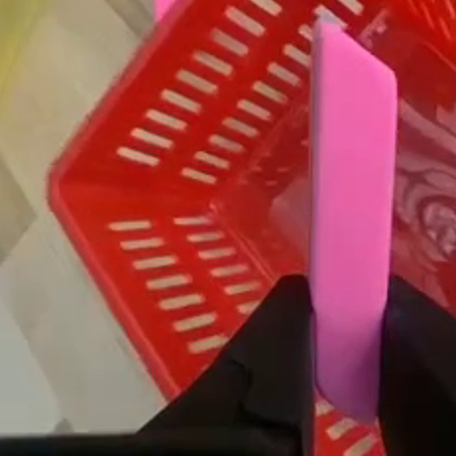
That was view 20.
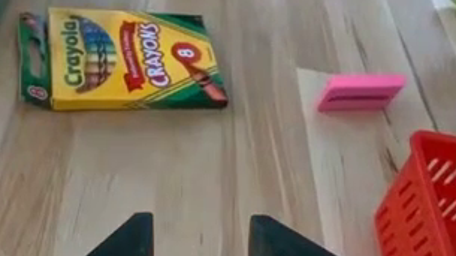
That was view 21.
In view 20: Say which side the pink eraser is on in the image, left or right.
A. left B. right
B
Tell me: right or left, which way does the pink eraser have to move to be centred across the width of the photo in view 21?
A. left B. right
A
